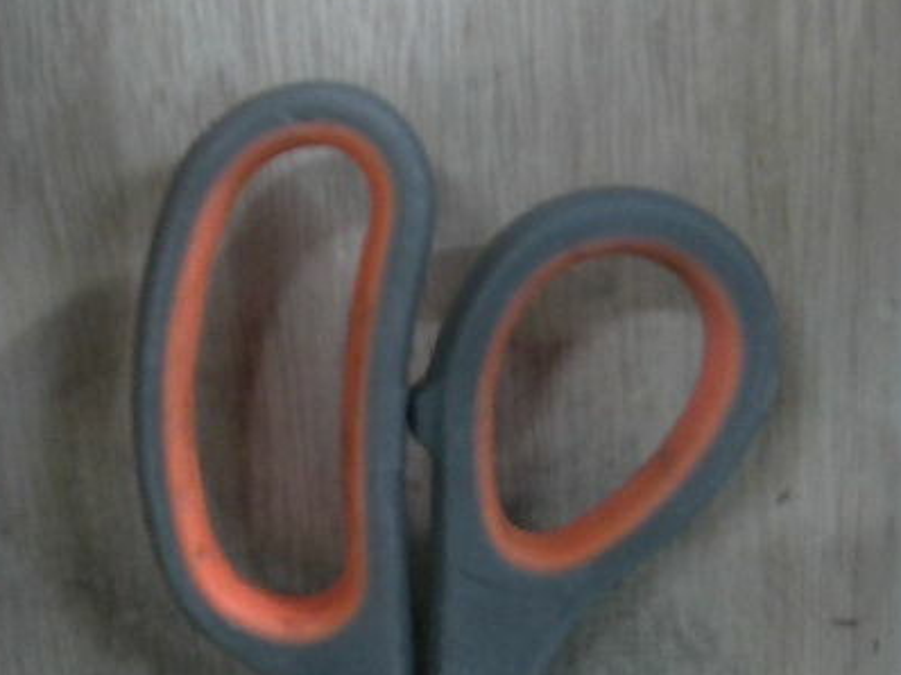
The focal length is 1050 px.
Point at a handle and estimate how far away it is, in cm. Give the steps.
Pixel: (510, 585)
Opposite edges: (414, 428), (636, 564)
Apparent size = sqrt((636 - 414)^2 + (564 - 428)^2) = 260 px
True size ≈ 3.5 cm
Depth = focal length * true size / apparent size = 1050 * 3.5 / 260 = 14.1 cm
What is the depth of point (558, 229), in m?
0.13
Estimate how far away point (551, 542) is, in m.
0.14
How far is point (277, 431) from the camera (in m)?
0.15
